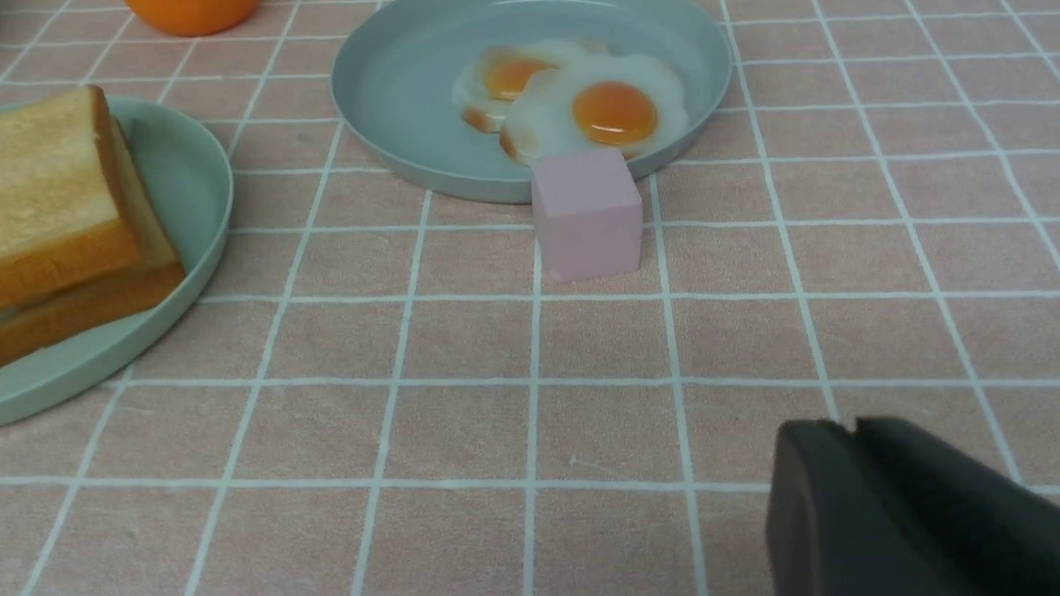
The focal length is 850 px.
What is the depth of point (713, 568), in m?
0.238
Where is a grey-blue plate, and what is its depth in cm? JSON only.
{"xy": [404, 56], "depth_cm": 44.0}
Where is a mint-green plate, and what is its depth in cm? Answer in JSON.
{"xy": [178, 152], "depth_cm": 38.4}
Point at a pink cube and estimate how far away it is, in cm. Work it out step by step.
Pixel: (587, 213)
Endpoints: (578, 153), (598, 277)
Size in the image = √((598 − 578)² + (277 − 153)²) = 126 px
Actual size ≈ 4.7 cm
Distance = focal length × actual size / size in the image = 850 × 4.7 / 126 = 31.7 cm
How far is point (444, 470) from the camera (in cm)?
26.6
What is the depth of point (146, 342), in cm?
30.1
